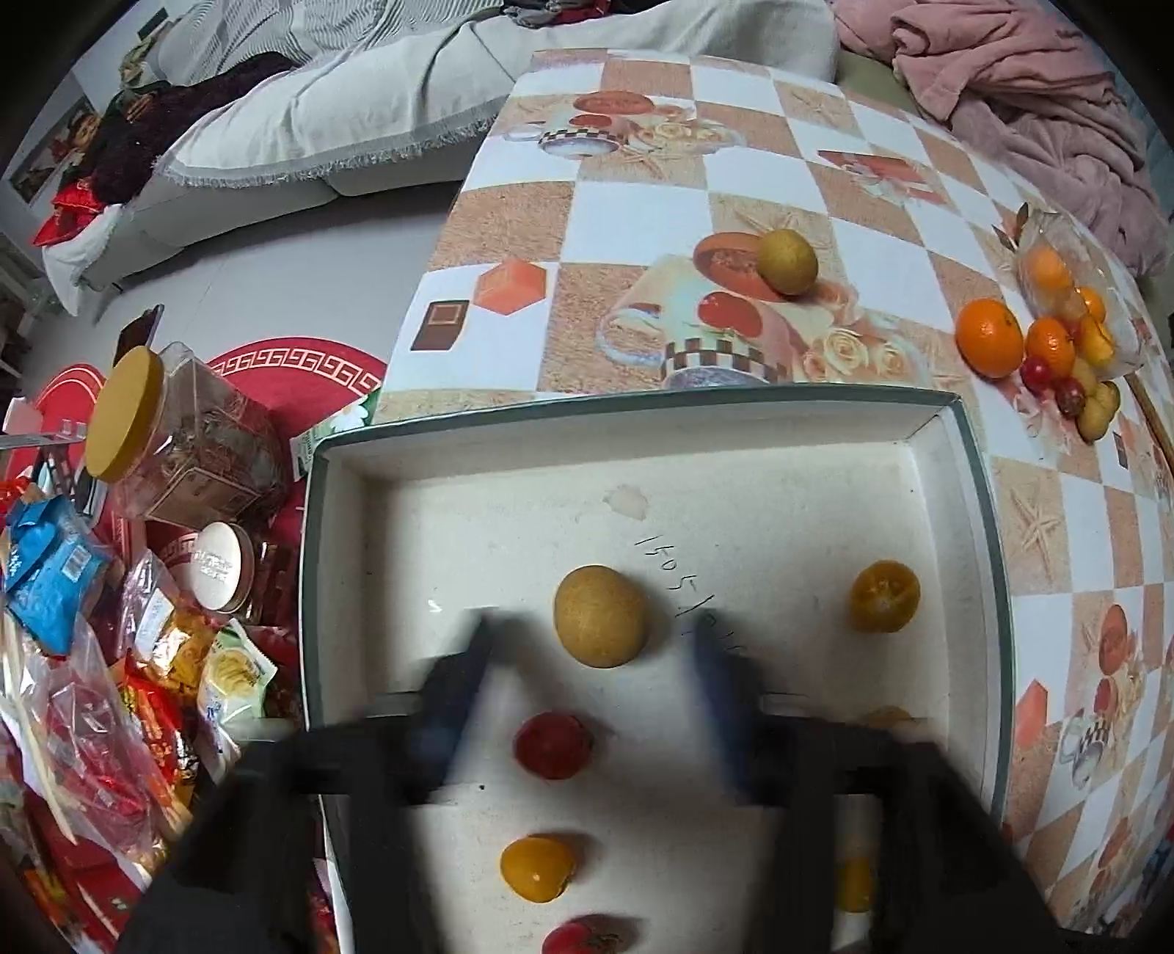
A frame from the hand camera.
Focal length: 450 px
<question>what depth is the white tray at</question>
<answer>roughly 13.9 centimetres</answer>
<question>Would a ruler show the tan fruit at 601,610 as wider than 5 centimetres? Write 1 for yes and 0 for no.</question>
<answer>0</answer>
<question>Along the viewing direction, how far away is the tan fruit at 601,610?</question>
<answer>roughly 11.1 centimetres</answer>
